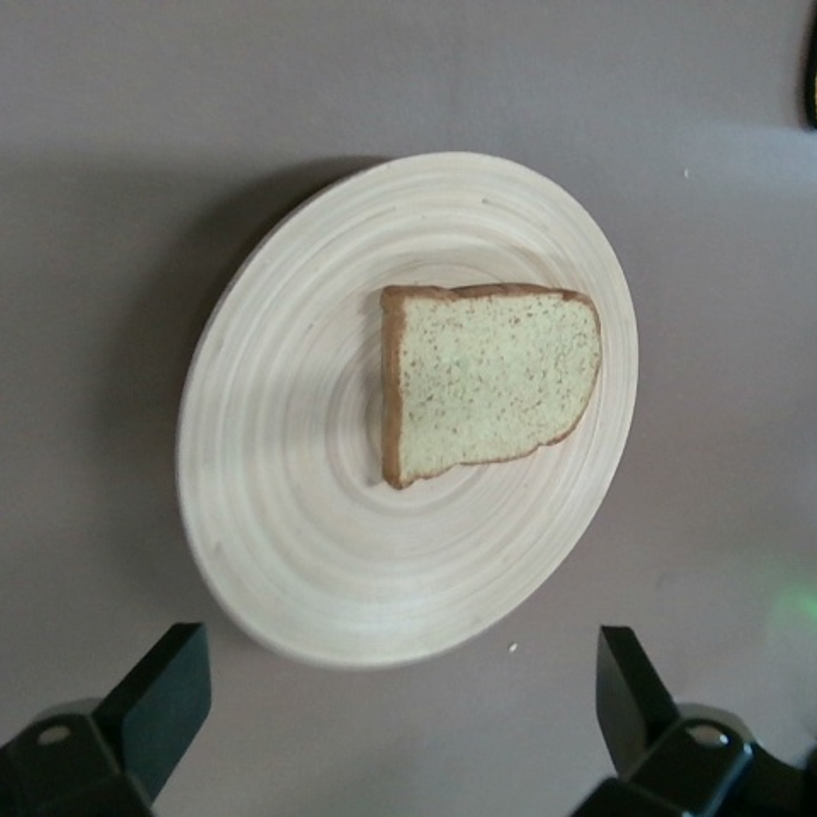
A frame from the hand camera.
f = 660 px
With respect to the bread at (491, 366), is the plate at (342, 569) on the right or the left as seen in the photo?
Left.
Approaching the bread: gripper down or up in the image?
Up.
